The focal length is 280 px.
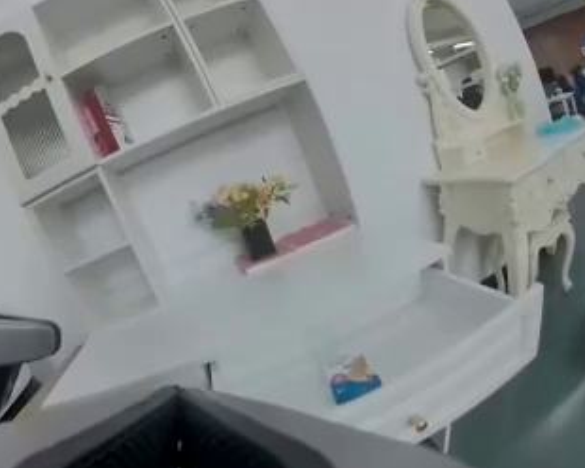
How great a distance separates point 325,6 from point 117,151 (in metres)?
1.088

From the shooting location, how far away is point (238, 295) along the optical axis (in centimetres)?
79.2

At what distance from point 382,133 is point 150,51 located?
980mm

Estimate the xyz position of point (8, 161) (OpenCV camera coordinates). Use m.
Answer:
(-0.828, -0.250, 0.566)

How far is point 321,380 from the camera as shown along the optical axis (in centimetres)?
56.4

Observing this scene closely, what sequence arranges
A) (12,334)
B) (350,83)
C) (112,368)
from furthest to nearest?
(350,83) > (112,368) > (12,334)

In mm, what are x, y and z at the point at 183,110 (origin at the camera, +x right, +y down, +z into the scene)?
(-377, -472, 968)

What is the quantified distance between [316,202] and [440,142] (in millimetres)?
695

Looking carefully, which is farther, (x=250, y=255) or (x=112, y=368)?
(x=250, y=255)

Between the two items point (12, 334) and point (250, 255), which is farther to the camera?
point (250, 255)

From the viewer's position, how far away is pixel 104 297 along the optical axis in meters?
0.927

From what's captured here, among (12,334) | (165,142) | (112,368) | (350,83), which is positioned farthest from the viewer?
(350,83)

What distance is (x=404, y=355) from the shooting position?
1.871ft

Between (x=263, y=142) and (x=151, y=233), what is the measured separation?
0.556 m

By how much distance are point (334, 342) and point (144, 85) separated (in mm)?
1061

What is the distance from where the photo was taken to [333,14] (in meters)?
1.139

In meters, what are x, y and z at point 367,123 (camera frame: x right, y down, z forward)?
(0.332, -0.463, 1.240)

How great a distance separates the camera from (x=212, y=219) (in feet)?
3.233

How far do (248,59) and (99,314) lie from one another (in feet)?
3.701

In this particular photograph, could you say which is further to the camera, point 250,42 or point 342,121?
point 342,121

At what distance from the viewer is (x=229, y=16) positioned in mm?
838

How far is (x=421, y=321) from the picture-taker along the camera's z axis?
0.651 meters

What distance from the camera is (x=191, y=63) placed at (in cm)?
76.8
